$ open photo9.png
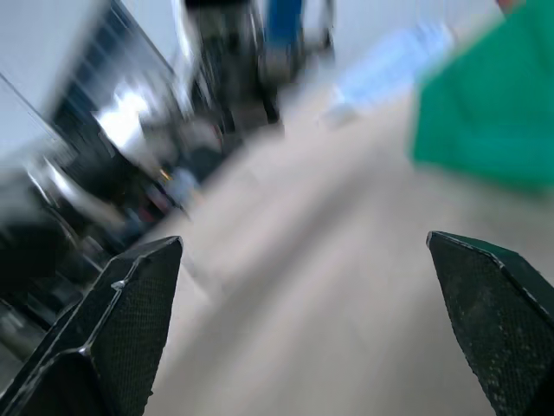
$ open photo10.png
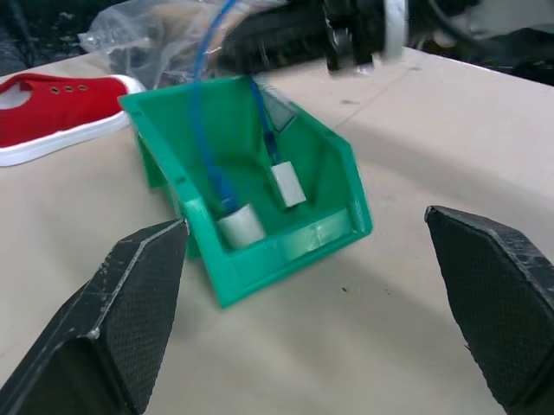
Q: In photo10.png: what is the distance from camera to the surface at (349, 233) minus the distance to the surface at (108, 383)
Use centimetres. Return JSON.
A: {"result_cm": 17.7}
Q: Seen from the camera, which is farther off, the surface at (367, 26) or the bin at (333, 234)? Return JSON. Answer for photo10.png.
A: {"result": "bin at (333, 234)"}
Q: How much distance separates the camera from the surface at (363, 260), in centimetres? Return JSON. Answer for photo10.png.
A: {"result_cm": 25.1}
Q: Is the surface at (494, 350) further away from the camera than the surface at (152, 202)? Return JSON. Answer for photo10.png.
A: {"result": false}
